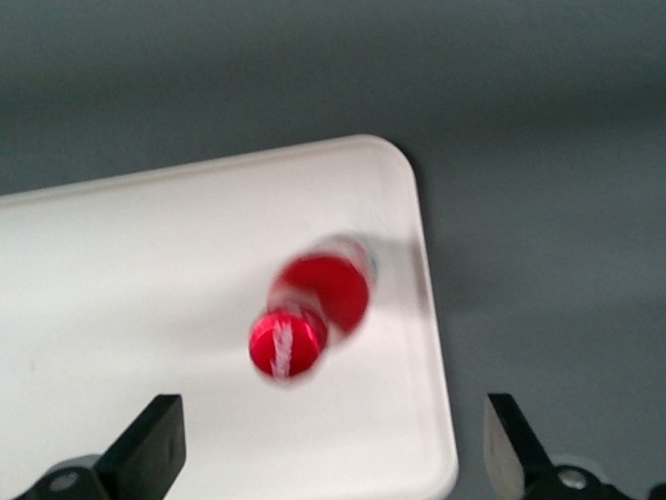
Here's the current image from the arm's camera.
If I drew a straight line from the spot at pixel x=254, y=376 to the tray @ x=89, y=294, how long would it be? Around 13.7 cm, point to point.
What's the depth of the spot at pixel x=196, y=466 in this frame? Approximately 39.5 cm.
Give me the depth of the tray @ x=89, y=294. 38.9 cm, roughly.
